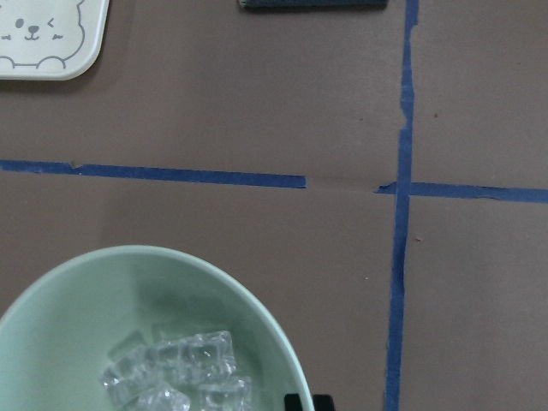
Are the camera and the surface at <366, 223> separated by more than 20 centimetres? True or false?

True.

